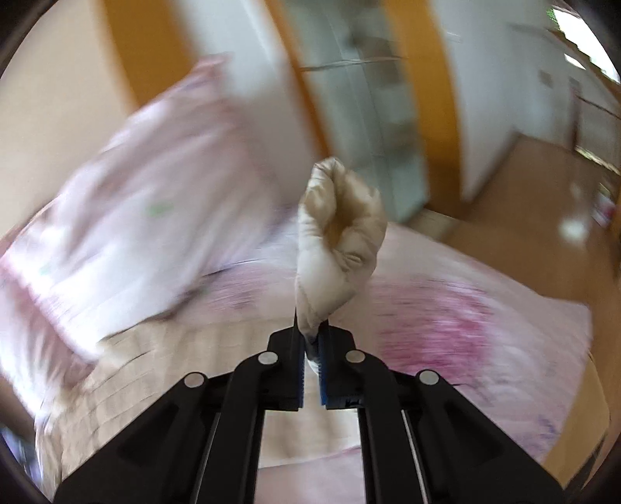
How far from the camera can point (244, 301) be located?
12.27 inches

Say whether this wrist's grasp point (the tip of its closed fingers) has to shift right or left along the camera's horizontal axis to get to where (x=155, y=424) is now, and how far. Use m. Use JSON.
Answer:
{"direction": "left", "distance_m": 0.044}

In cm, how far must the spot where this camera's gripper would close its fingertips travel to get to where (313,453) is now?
11.6

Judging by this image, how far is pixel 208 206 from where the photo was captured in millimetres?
282

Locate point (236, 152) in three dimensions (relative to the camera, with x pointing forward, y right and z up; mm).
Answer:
(286, -96, 134)

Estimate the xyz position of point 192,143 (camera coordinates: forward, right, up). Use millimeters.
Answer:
(244, -141, 135)

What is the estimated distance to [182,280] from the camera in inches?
11.91

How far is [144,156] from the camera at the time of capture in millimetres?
214

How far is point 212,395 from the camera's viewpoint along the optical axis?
0.06 meters

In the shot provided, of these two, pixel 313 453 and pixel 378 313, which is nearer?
pixel 313 453

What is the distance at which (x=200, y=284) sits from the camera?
33.0cm

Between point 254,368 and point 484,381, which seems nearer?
point 254,368

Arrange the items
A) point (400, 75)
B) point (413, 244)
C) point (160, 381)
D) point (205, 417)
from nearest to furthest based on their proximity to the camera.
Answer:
point (205, 417) → point (160, 381) → point (413, 244) → point (400, 75)

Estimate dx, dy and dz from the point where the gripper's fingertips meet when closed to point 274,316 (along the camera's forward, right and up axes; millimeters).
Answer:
(143, -41, -36)

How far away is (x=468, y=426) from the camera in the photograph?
42 mm

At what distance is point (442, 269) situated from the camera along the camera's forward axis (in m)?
0.25

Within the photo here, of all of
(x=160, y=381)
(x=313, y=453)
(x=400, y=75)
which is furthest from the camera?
(x=400, y=75)

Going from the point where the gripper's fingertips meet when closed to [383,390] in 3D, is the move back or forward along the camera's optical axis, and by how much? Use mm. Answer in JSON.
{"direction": "back", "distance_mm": 71}

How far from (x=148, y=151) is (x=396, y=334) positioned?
1.101 ft

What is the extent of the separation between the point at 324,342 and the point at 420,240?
264 mm

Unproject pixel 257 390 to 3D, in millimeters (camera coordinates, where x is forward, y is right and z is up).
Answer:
(61, -15, -40)

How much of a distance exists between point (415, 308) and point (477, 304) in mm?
68

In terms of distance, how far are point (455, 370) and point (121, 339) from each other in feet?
1.41

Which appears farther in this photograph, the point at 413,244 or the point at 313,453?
the point at 413,244

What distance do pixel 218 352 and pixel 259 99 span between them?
1.265ft

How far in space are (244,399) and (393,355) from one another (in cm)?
17.5

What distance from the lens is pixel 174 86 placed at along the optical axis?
212 mm
